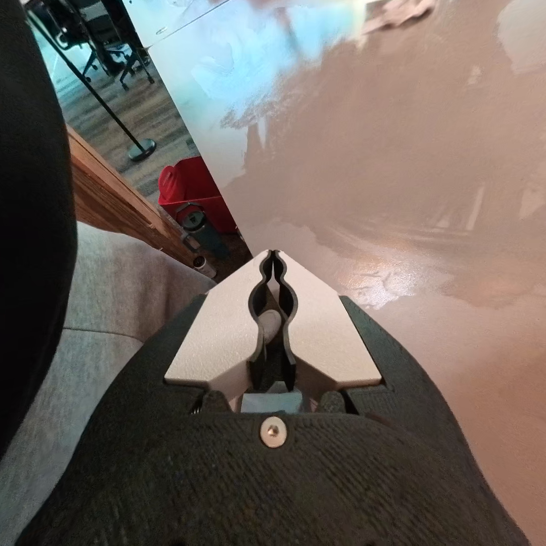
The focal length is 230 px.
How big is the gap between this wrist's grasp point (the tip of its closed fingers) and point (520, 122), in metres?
0.233

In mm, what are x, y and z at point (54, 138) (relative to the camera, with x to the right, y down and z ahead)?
(-108, -66, 113)

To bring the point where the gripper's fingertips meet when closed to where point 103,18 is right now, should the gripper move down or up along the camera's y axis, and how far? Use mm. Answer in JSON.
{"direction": "up", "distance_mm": 2428}

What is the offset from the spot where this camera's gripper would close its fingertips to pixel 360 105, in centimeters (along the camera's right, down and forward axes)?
(9.7, -16.9, 9.9)

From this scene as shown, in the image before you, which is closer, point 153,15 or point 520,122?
point 520,122

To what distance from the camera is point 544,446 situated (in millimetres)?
107

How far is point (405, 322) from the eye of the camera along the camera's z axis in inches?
5.74

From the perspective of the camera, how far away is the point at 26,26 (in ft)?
0.305

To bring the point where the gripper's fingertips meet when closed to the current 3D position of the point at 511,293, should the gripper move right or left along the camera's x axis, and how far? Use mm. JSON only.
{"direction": "right", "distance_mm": 143}

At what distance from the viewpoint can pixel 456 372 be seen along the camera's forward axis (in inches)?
5.02

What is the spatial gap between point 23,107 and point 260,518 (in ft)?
0.562

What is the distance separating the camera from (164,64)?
18.83 inches

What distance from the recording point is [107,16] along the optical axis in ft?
7.103

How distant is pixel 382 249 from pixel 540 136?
0.154 metres

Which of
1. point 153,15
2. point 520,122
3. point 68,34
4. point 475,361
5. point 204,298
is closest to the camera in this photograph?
point 204,298

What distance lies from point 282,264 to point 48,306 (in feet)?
0.385

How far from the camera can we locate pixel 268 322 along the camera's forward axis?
54.0 centimetres

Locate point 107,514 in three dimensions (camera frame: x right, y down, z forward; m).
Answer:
(-0.028, 0.041, 0.039)

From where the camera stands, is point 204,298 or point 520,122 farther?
point 520,122

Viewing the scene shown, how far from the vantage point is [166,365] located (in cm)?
6.7

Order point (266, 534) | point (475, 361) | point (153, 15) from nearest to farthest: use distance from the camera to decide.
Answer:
point (266, 534) < point (475, 361) < point (153, 15)

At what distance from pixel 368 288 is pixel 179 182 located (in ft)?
4.176

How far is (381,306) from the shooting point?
154 mm

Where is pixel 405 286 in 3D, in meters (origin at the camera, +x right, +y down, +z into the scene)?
(0.090, 0.009, 0.155)

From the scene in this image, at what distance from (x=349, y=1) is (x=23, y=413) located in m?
0.628

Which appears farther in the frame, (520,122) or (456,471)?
(520,122)

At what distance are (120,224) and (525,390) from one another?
1.028 metres
